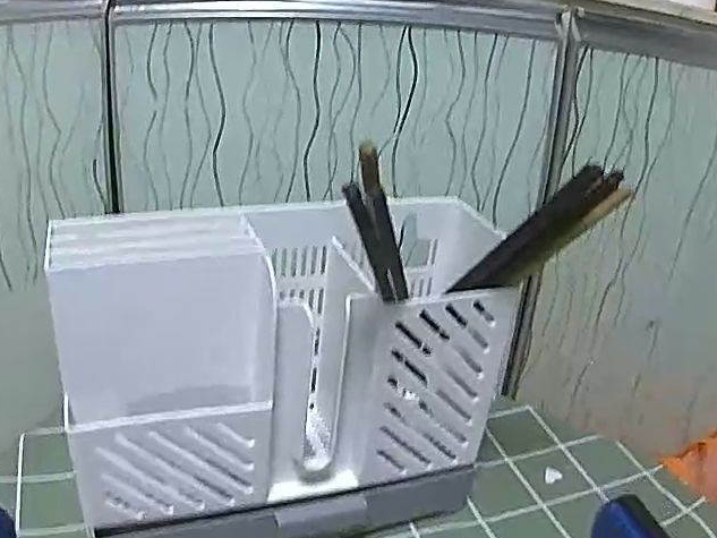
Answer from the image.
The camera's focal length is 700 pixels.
Moving sideways, through which edge could the white slotted utensil holder at (x=233, y=351) leave the frame only after the longer trip: right or left?

Right

Would swinging the camera left bring the white slotted utensil holder at (x=233, y=351) closer to the middle of the image?

Yes

